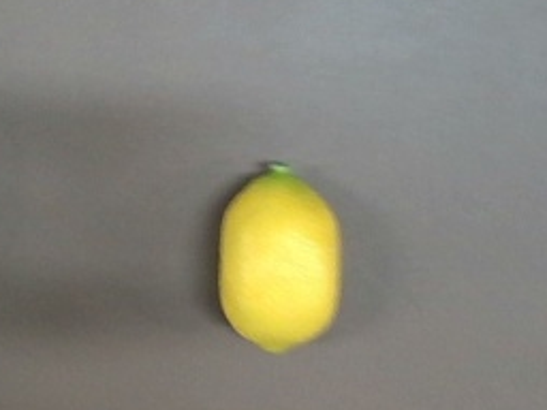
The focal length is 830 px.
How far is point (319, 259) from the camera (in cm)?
38.2
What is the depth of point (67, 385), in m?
0.461
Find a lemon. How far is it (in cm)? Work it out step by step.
Location: (280, 231)
Endpoints: (279, 165), (279, 351)
Size in pixels = 351 - 165 = 186 px
True size ≈ 9.1 cm
Distance from the camera = focal length * true size / size in pixels = 830 * 9.1 / 186 = 40.6 cm
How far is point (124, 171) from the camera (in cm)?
43.2
